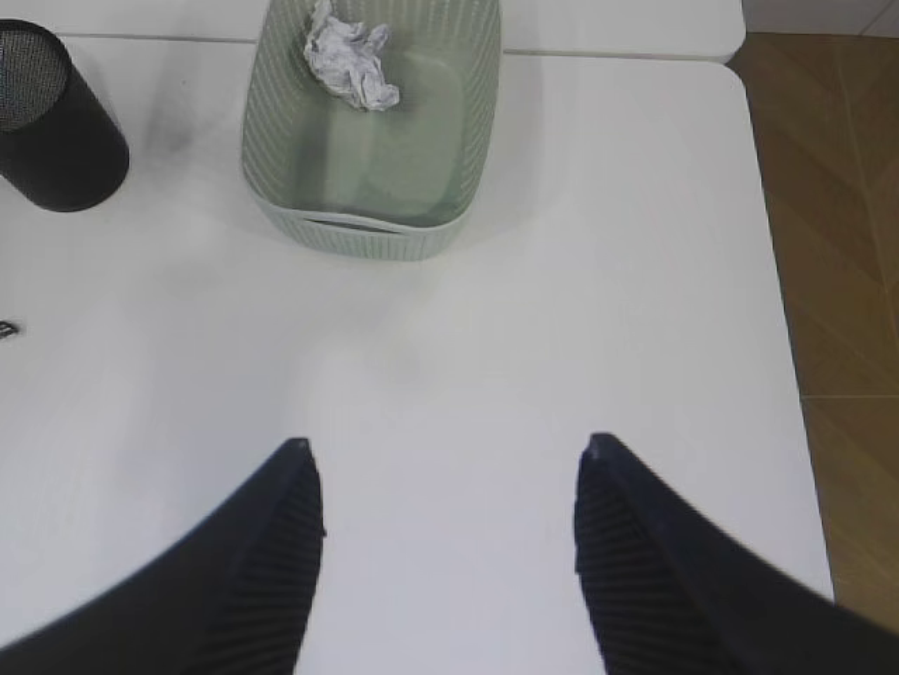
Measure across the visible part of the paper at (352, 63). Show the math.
Physical span ≈ 5.5 cm
Edge pixels: (338, 96), (367, 31)
Span in pixels = √((367 - 338)² + (96 - 31)²) = 71 px
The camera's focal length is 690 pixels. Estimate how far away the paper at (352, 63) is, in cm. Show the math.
Distance from the camera = focal length × physical span / span in pixels = 690 × 5.5 / 71 = 53.5 cm
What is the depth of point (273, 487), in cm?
9.6
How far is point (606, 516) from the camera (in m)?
0.100
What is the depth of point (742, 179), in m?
0.546
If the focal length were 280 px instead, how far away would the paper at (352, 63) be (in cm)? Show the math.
Distance from the camera = focal length × physical span / span in pixels = 280 × 5.5 / 71 = 21.7 cm
